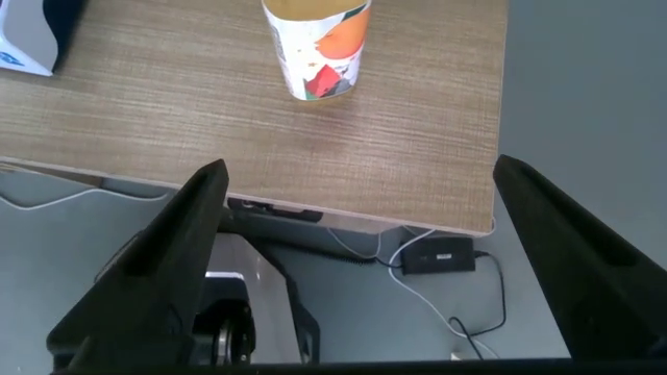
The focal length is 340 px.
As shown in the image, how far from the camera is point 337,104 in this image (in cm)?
30.5

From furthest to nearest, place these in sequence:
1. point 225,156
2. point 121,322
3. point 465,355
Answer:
1. point 465,355
2. point 225,156
3. point 121,322

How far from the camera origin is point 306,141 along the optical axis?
29.8 centimetres

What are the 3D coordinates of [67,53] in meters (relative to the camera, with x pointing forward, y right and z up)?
(0.304, -0.241, 0.120)

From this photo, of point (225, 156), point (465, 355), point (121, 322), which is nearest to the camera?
point (121, 322)

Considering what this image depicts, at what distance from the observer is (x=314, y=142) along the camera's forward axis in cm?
29.8

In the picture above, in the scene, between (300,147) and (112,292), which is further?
(300,147)

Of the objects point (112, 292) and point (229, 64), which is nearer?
point (112, 292)

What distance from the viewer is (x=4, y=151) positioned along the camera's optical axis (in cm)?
28.8

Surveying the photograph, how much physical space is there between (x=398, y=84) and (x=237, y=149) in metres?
0.16

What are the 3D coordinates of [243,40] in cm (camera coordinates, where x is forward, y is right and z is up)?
(31.2, -8.3, 13.5)

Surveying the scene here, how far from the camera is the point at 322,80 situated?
9.69 inches

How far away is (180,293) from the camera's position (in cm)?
8.2

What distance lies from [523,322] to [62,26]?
101.3 cm

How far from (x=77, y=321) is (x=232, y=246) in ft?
2.51

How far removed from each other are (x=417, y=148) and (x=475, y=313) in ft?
2.31

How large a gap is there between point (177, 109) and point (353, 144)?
15.8cm

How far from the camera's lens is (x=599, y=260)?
76 mm

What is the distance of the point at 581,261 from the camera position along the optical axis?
0.08 meters

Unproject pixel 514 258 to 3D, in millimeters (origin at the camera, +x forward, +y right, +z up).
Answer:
(869, 462, -186)

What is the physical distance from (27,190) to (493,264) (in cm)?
132.6

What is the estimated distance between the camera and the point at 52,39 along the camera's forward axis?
11.45 inches

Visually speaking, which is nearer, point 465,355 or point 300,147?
point 300,147
